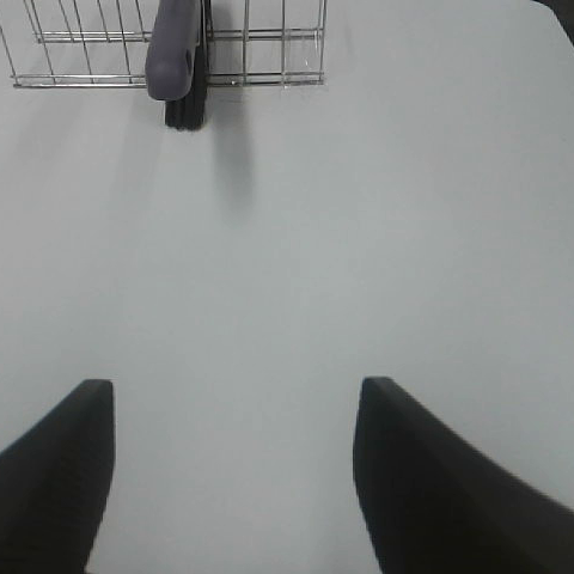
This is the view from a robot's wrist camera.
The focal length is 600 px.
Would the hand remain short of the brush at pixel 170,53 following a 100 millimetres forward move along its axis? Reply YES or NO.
YES
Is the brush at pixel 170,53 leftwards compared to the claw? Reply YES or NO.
YES
